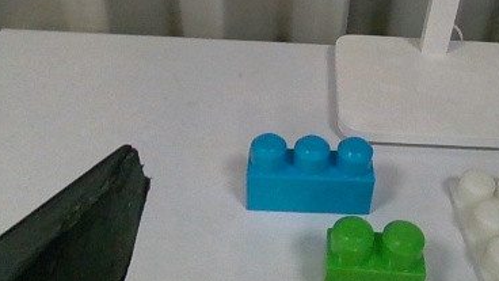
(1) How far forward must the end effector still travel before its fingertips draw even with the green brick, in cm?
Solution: Roughly 15.4 centimeters ahead of the tips.
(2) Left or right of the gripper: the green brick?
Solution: Right.
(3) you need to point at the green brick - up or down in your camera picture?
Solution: Should be down.
